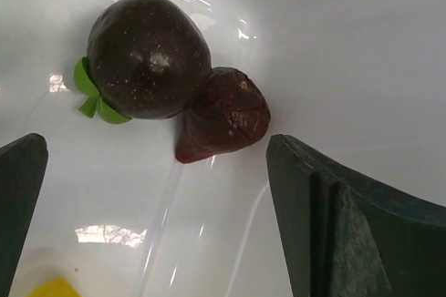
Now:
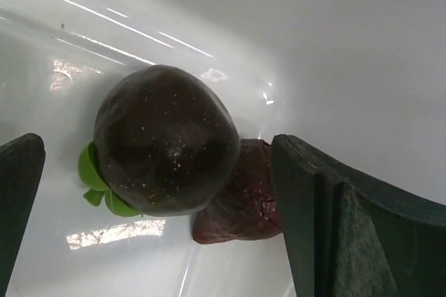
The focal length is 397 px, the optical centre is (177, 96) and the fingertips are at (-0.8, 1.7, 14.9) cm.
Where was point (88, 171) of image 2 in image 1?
[82, 79]
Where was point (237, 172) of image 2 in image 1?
[210, 88]
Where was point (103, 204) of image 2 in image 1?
[96, 115]
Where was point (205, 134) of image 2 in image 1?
[178, 39]
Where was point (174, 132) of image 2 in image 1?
[151, 36]
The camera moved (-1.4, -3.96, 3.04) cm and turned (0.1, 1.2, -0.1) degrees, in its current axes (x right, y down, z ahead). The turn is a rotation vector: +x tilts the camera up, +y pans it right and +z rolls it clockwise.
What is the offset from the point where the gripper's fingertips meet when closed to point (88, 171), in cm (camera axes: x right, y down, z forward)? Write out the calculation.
In image 1: (82, 79)
Lens distortion: small
Corrected for the turn = (82, 79) rotated by (-0.1, -1.2, 0.1) degrees = (73, 79)
Parallax in y = 79 - 171 = -92 px
Pixels from centre = 79 - 96 = -17 px
Depth = (focal length * move down - pixels from centre * move ahead) / parallax = (397 * (-3.96) - (-17) * 3.04) / (-92) = (-1572.12 - (-51.68)) / (-92) = -1520.44 / (-92) = 16.5 cm
Right of the camera = (x - centre x) * depth / focal length = (88 - 177) * 16.5 / 397 = -3.7 cm
Down from the camera = (y - centre y) * depth / focal length = (171 - 96) * 16.5 / 397 = 3.1 cm
From the fingertips = (right, down, depth) - fingertips = (-3.7, 3.1, 16.5) - (-0.8, 1.7, 14.9) = (-2.9, 1.4, 1.6) cm
Between the fingers? no
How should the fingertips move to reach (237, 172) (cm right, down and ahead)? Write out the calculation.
In image 1: (210, 88)
Lens distortion: small
Corrected for the turn = (210, 88) rotated by (-0.1, -1.2, 0.1) degrees = (202, 89)
Parallax in y = 89 - 172 = -83 px
Pixels from centre = 89 - 96 = -7 px
Depth = (focal length * move down - pixels from centre * move ahead) / parallax = (397 * (-3.96) - (-7) * 3.04) / (-83) = (-1572.12 - (-21.28)) / (-83) = -1550.84 / (-83) = 18.7 cm
Right of the camera = (x - centre x) * depth / focal length = (237 - 177) * 18.7 / 397 = 2.8 cm
Down from the camera = (y - centre y) * depth / focal length = (172 - 96) * 18.7 / 397 = 3.6 cm
From the fingertips = (right, down, depth) - fingertips = (2.8, 3.6, 18.7) - (-0.8, 1.7, 14.9) = (3.6, 1.9, 3.8) cm
Between the fingers? no
